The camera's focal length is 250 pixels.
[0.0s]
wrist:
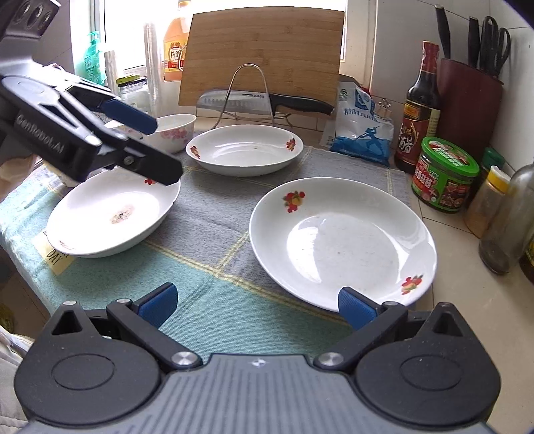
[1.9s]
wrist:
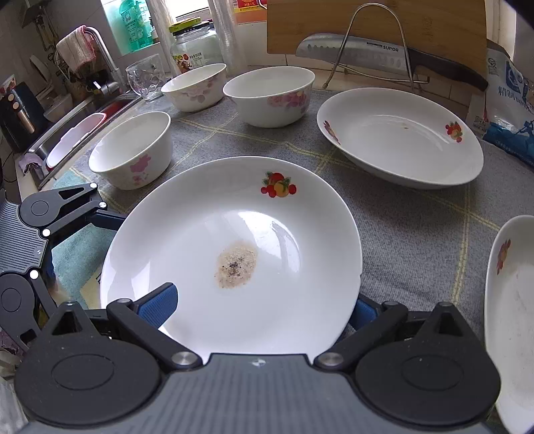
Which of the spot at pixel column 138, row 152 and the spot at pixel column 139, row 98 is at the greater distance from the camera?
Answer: spot at pixel column 139, row 98
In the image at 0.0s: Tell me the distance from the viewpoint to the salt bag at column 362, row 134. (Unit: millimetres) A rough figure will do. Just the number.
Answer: 389
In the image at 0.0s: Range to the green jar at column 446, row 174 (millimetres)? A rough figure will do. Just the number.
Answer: 265
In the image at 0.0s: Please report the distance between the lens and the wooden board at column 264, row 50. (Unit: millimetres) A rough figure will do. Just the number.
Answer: 423
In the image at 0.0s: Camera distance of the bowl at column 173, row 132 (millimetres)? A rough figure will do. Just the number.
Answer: 379
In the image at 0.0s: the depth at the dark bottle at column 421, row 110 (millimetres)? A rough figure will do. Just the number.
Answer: 310
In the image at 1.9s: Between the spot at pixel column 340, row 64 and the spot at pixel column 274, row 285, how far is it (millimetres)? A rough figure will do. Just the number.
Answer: 346
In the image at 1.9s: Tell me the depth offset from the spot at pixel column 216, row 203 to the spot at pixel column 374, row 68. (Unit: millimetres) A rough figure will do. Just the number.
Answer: 74
